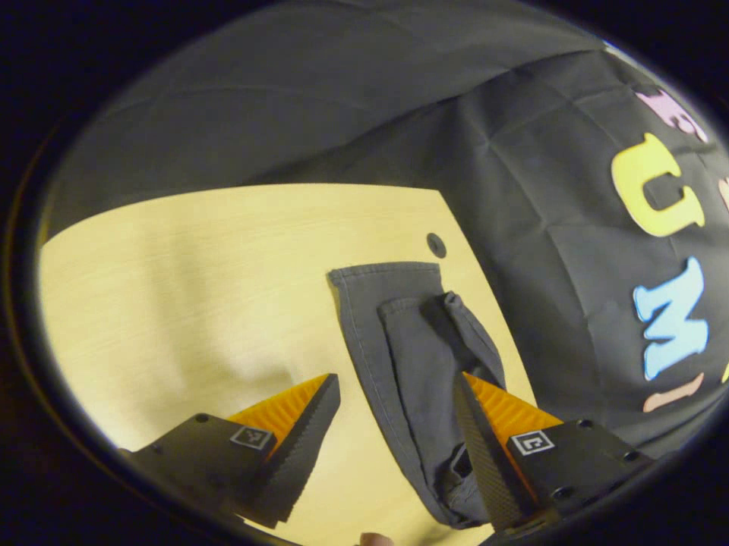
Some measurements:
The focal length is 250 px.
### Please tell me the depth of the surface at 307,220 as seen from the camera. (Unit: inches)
The surface at 307,220 sits 14.4 in from the camera.

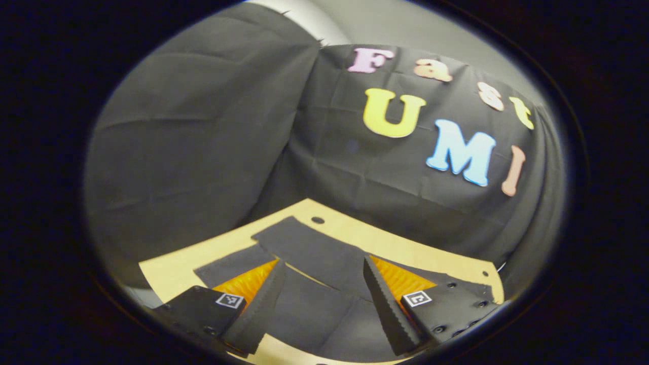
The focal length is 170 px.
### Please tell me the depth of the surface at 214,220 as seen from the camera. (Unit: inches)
The surface at 214,220 sits 38.3 in from the camera.

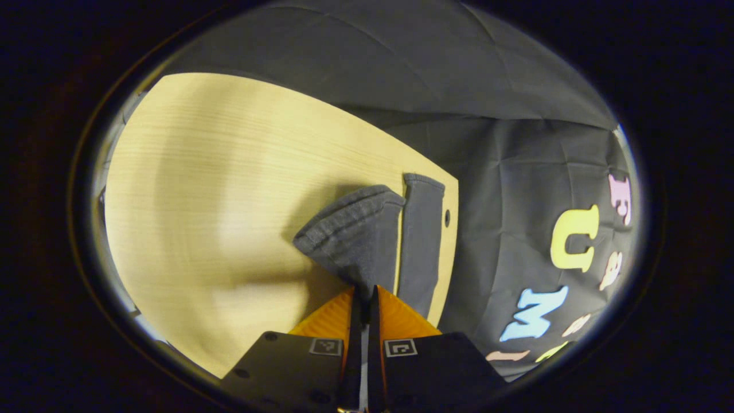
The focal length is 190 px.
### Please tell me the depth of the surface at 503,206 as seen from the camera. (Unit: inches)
The surface at 503,206 sits 28.5 in from the camera.

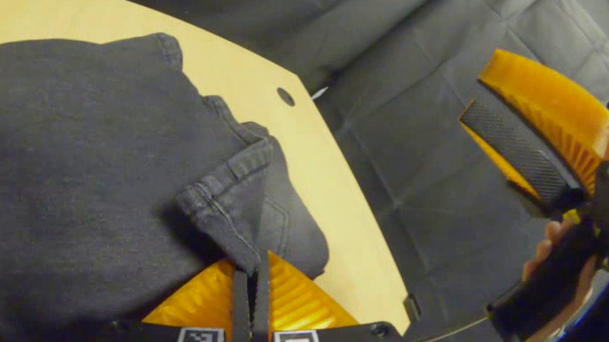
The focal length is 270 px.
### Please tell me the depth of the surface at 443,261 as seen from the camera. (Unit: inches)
The surface at 443,261 sits 29.3 in from the camera.

